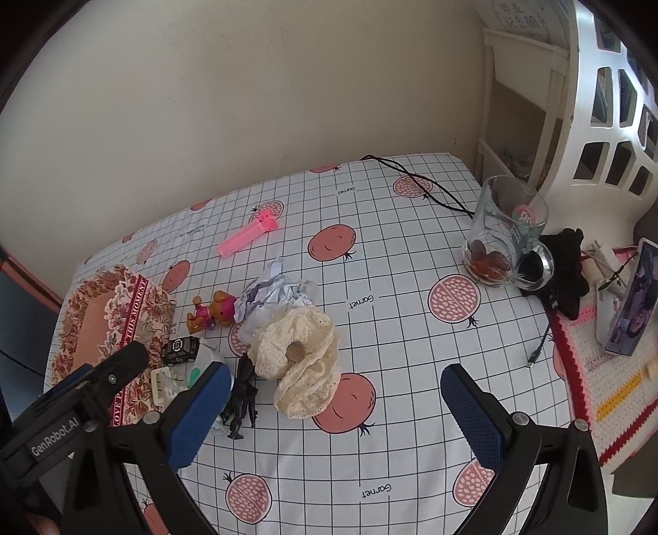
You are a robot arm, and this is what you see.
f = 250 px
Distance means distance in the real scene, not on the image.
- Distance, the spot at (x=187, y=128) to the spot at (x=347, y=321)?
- 0.515m
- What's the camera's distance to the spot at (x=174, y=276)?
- 0.399m
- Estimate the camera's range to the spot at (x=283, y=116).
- 0.410m
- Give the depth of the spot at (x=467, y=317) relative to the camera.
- 0.263m
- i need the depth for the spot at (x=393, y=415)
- 0.230m
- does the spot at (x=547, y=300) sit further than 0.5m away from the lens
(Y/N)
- N
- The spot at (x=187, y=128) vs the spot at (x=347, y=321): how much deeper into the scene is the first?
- 0.099m
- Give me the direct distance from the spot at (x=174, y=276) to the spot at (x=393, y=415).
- 0.422m
